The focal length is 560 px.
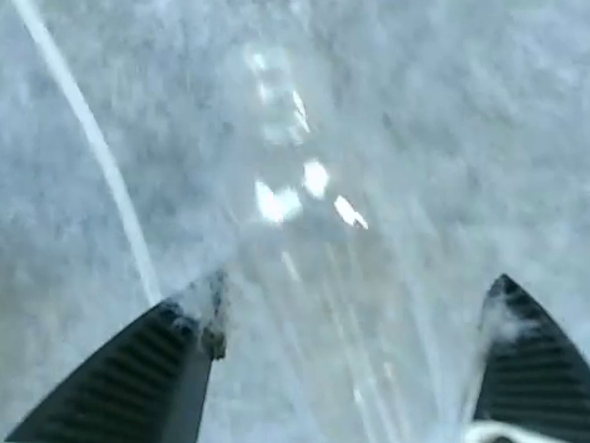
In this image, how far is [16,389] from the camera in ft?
0.61

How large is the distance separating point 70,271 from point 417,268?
98 mm

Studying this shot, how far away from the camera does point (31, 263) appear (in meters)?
0.15

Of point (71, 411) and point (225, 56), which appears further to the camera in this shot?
point (225, 56)

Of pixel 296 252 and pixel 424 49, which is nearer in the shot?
pixel 424 49

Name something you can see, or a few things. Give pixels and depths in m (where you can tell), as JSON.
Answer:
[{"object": "thin white tube", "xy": [70, 91], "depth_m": 0.124}, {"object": "clear bottle", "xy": [318, 226]}]

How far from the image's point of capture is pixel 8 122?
127 millimetres

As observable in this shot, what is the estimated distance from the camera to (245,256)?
156 millimetres

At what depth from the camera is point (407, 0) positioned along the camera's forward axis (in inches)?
4.57

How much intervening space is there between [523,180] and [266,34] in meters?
0.07

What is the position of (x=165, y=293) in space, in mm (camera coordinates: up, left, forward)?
(-21, 38, 163)

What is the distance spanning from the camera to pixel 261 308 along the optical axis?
168 mm

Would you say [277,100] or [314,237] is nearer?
[277,100]

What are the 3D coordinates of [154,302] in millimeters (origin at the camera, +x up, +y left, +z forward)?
(-24, 42, 165)

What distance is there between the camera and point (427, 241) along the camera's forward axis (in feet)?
0.51

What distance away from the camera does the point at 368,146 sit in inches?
5.39

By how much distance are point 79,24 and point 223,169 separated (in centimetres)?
4.6

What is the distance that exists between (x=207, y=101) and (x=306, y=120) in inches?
0.92
